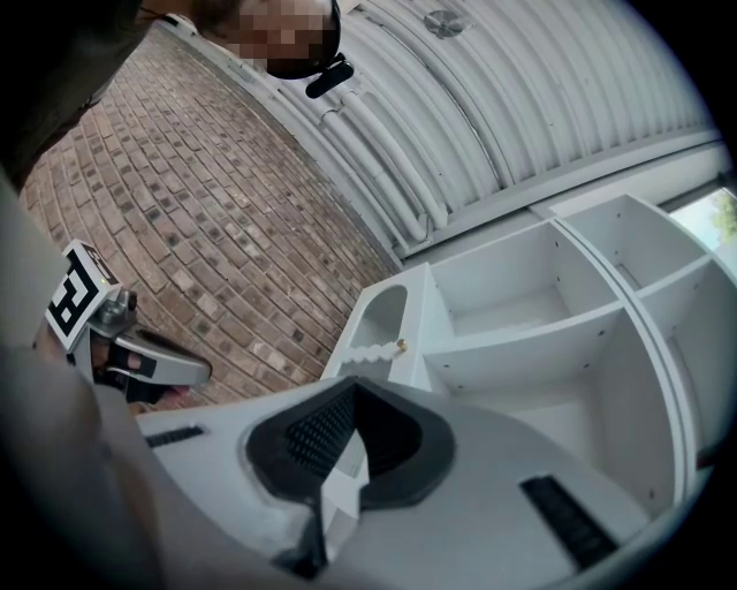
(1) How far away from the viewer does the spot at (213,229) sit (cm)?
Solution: 45.2 centimetres
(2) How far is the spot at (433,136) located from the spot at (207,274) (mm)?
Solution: 1511 millimetres
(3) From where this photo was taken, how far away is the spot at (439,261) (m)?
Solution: 1.180 metres
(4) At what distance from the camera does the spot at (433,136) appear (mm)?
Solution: 932 millimetres
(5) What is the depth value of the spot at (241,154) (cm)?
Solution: 56.9 centimetres
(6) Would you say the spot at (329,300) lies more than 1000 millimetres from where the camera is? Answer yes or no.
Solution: No
